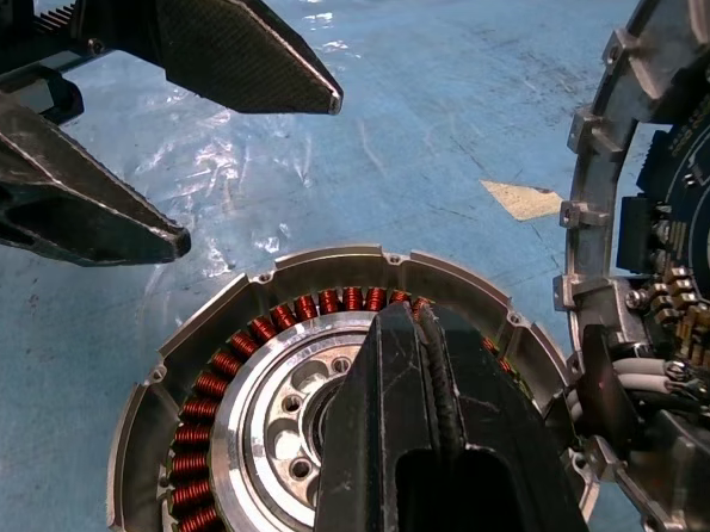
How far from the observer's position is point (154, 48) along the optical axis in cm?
11.9

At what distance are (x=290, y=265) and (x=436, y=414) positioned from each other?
68mm

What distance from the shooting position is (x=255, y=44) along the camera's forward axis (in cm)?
10.7

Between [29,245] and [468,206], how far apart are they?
0.504 ft

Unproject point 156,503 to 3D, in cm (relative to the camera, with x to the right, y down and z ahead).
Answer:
(-4.2, 5.1, 9.9)

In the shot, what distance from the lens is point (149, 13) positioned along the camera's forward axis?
113 millimetres

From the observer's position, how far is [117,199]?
71 millimetres

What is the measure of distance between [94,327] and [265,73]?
4.04 inches

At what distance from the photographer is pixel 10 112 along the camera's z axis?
2.73 inches

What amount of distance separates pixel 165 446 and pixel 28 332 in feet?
0.27

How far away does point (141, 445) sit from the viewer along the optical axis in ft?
0.33

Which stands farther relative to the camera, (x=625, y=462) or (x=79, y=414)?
(x=79, y=414)

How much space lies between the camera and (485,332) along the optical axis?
0.396ft

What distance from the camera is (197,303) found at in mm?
161

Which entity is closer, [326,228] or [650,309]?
[650,309]

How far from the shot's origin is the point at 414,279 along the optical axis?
126 mm

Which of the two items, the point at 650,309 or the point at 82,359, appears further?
the point at 82,359

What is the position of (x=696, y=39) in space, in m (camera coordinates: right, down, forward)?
(0.049, -0.033, 0.067)

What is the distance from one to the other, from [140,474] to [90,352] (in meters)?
0.07

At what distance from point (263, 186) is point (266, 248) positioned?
3.8 centimetres

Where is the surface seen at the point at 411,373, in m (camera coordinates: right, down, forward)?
(0.008, 0.016, 0.071)

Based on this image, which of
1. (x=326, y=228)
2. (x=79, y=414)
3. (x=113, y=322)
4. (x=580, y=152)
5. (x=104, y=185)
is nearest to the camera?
(x=104, y=185)

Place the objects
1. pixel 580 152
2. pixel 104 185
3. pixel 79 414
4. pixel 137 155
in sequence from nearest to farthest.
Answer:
pixel 104 185, pixel 580 152, pixel 79 414, pixel 137 155
